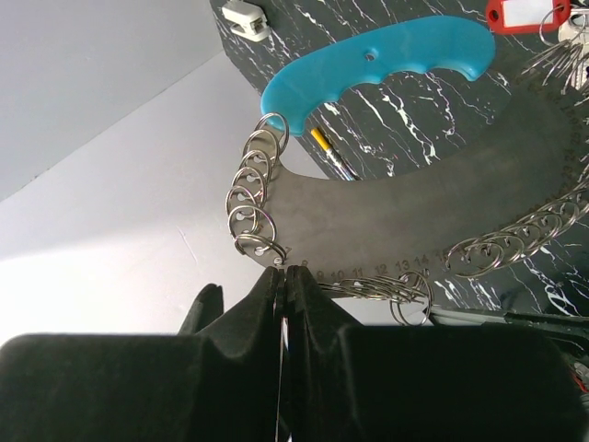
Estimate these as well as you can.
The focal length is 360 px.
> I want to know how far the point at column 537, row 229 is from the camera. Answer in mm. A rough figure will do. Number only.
155
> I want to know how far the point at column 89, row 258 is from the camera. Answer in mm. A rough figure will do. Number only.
769
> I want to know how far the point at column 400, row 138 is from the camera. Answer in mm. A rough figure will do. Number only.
396
